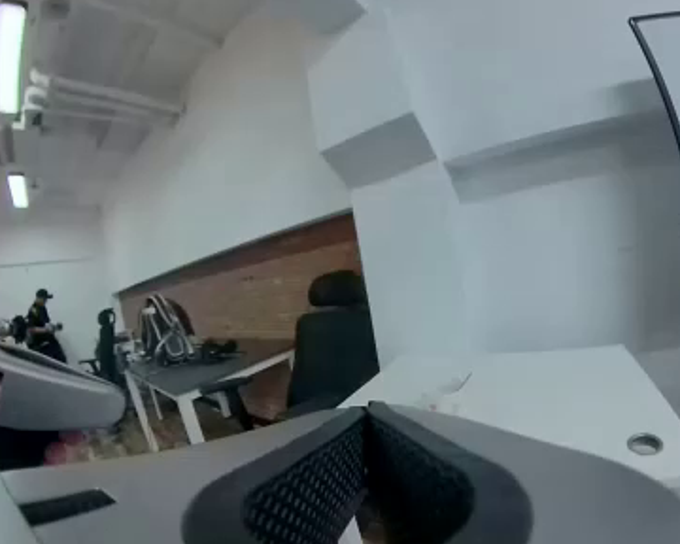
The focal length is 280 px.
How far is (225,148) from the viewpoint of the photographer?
5.710 feet

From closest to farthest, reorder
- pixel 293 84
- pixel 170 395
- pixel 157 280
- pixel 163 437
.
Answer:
pixel 170 395, pixel 293 84, pixel 163 437, pixel 157 280

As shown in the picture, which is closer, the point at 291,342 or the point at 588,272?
the point at 588,272

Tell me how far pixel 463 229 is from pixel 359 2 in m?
0.94

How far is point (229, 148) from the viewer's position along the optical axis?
5.624ft

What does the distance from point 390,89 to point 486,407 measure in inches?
37.84

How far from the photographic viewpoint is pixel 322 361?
4.243 ft

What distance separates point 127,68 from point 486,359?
307.0 cm

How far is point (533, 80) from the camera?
695mm

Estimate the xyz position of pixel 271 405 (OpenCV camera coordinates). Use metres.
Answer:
(-0.517, 0.981, 2.001)

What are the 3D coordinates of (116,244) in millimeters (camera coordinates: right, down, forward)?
(-3263, -371, 3630)

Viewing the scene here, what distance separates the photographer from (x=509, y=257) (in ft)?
3.12

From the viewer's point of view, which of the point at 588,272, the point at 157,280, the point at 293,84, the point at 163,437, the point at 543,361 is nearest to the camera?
the point at 543,361

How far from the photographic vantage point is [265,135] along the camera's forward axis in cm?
150.0

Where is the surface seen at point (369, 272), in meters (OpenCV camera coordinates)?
(0.116, 0.004, 1.130)

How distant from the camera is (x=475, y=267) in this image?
3.388 ft

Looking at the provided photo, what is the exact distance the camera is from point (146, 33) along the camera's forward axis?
1487 millimetres

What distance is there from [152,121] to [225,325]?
6.180 feet

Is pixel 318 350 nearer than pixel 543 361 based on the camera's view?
No

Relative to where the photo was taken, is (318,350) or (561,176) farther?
(318,350)

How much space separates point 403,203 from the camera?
3.291 ft

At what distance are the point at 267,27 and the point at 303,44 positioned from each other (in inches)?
30.08

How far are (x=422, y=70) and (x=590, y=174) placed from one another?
719 mm
